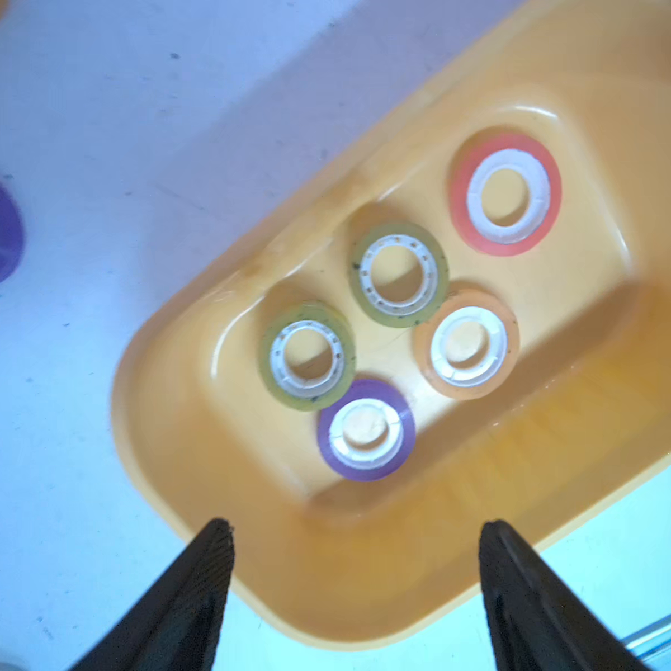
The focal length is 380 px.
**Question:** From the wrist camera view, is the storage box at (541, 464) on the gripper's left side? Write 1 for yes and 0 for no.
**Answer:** 0

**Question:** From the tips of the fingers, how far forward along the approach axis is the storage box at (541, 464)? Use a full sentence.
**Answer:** Along the gripper's pointing direction, the storage box at (541, 464) lies ahead of the fingertips by 6.9cm.

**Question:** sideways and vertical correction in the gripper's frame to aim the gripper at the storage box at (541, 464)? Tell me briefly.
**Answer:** Move the gripper 8.9cm to the right and 4.5cm down.

